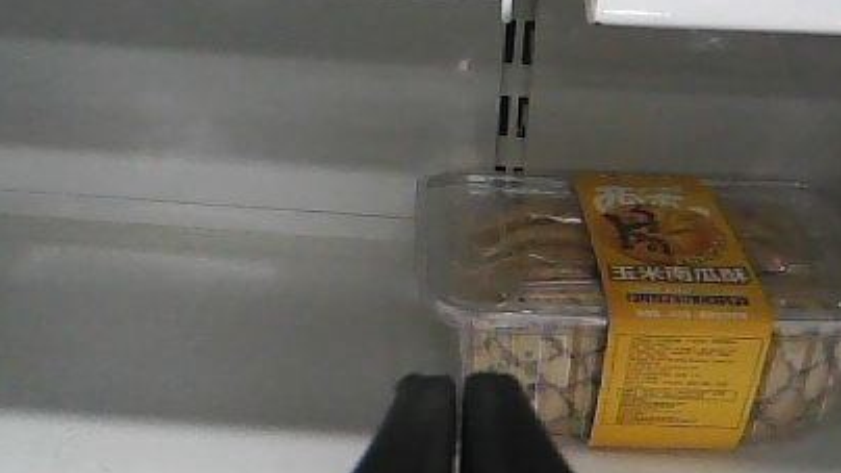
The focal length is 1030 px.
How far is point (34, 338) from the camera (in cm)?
57.9
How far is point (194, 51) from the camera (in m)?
0.652
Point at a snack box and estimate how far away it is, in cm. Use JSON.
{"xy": [506, 246], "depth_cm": 51.4}
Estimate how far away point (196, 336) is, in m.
0.586
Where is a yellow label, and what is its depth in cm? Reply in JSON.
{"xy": [692, 313], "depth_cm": 45.4}
